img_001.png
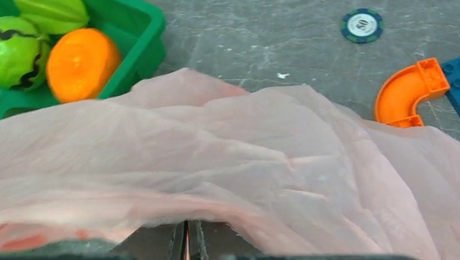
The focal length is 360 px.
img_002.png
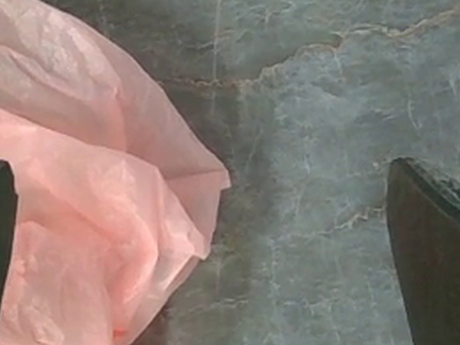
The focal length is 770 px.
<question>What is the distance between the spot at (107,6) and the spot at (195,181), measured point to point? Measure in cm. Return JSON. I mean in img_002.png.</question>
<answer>{"value_cm": 7.9}</answer>
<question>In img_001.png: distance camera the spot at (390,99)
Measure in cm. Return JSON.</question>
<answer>{"value_cm": 34.3}</answer>
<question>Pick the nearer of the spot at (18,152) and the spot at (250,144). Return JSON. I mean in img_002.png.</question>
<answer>{"value": "spot at (18,152)"}</answer>
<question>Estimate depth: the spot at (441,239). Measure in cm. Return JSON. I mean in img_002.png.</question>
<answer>{"value_cm": 11.8}</answer>
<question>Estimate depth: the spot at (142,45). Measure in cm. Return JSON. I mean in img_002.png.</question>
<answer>{"value_cm": 27.9}</answer>
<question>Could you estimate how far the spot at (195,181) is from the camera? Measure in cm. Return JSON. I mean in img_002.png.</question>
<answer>{"value_cm": 25.4}</answer>
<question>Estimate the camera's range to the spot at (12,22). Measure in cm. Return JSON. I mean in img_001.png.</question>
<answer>{"value_cm": 35.6}</answer>
